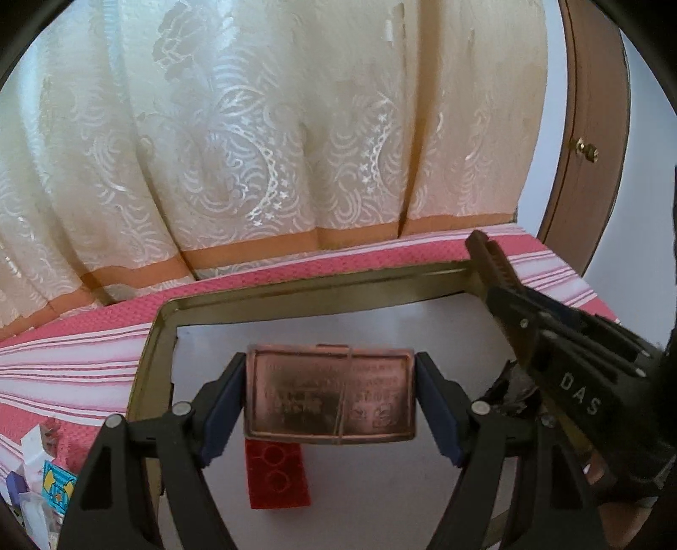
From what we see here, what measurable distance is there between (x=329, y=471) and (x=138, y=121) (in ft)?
1.063

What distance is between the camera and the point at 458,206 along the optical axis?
322 millimetres

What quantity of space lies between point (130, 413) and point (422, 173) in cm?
34.1

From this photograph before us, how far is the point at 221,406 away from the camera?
79 mm

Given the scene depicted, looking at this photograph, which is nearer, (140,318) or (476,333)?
(476,333)

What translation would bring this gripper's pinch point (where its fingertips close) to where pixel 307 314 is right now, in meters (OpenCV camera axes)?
(-0.020, -0.014, 0.085)

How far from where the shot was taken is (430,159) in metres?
0.246

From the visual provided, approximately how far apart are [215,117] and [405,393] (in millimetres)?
238

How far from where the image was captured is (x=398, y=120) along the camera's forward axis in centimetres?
21.0

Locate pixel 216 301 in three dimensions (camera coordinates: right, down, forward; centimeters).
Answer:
(-9.1, 1.0, 19.1)

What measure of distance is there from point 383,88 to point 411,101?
0.037 meters

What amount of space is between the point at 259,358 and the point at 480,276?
0.147 metres

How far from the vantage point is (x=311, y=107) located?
0.655ft

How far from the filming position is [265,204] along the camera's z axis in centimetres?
24.2

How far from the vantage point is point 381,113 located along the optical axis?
20.4 cm

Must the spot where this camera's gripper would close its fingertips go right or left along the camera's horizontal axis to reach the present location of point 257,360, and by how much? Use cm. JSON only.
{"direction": "left", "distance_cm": 3.1}

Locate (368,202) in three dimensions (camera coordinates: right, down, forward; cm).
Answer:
(4.2, -9.8, 27.8)

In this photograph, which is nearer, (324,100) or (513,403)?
(513,403)

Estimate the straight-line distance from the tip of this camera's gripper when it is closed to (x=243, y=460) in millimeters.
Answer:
92

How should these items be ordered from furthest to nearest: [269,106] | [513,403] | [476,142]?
[476,142], [269,106], [513,403]

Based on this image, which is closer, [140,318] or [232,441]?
[232,441]

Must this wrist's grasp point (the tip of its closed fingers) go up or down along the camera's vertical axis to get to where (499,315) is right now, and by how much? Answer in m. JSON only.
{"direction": "up", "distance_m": 0.019}

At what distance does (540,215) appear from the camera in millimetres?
487

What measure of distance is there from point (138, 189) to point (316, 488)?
0.284 metres

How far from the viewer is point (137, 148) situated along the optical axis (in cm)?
16.6

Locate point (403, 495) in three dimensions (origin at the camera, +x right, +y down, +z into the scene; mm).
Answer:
(43, 123, 113)

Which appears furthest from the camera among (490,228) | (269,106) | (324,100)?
(490,228)
